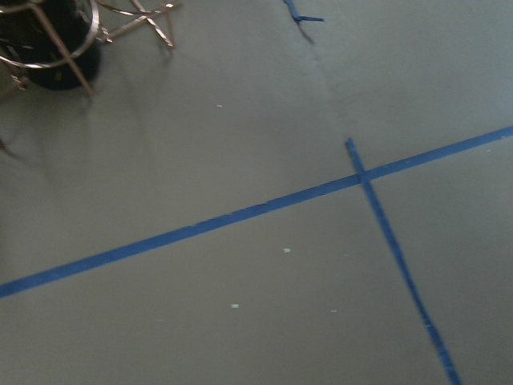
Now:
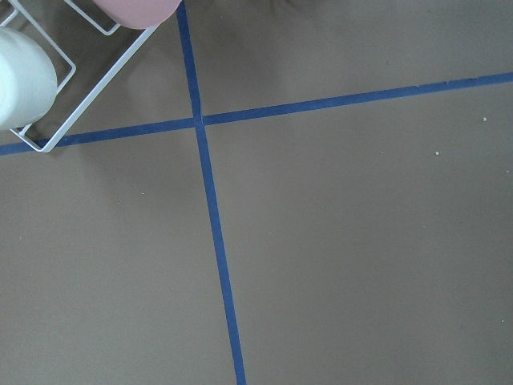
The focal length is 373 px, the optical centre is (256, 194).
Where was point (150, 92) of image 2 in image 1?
out of view
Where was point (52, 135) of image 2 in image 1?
out of view
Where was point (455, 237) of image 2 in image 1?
out of view
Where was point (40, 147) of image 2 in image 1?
out of view
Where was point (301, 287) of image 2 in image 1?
out of view
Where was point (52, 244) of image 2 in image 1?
out of view
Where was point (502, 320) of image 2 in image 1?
out of view
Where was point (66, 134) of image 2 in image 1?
out of view
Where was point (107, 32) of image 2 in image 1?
out of view
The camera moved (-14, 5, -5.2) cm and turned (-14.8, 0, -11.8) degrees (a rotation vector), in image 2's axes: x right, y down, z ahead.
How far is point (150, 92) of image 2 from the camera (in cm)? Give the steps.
In image 1: out of view, so can't triangulate
Estimated depth ≈ 37.8 cm
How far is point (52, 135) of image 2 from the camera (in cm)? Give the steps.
In image 1: out of view, so can't triangulate
Estimated depth ≈ 37.2 cm
